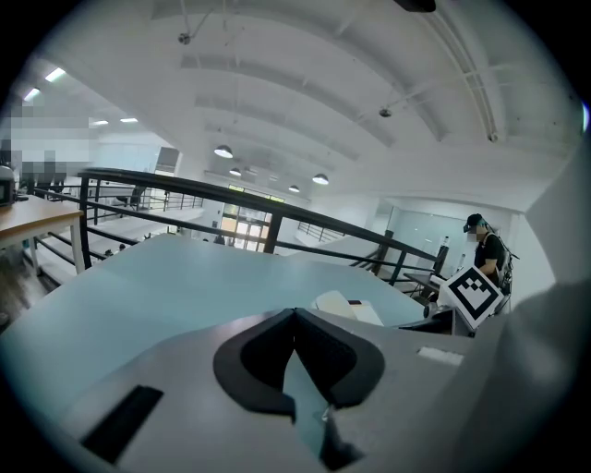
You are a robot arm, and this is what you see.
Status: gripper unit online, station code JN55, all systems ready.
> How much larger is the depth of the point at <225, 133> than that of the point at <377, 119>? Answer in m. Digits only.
1.81
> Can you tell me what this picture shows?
A fisheye view from a gripper over a pale blue-green surface, with dark railings, a bright hall with a white curved ceiling, and a person in a cap on the right.
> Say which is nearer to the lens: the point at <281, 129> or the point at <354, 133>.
point at <354, 133>
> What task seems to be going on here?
It isn't clear, as the gripper is just held over a tabletop without an obvious task.
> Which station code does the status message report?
Station code JN55
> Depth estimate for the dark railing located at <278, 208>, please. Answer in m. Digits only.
0.78
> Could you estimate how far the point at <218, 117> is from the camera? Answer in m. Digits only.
3.56
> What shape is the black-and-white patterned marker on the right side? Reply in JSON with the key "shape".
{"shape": "square"}
